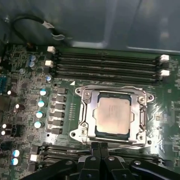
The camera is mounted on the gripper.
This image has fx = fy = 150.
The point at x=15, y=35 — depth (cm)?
Around 19.0 centimeters.

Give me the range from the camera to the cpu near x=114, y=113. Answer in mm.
Around 182 millimeters.

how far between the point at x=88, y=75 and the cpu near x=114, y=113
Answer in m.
Around 0.060 meters.

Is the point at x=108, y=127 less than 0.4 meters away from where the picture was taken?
Yes.

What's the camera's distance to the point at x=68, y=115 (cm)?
Around 19.1 centimeters.

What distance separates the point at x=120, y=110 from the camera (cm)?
Around 18.3 centimeters.

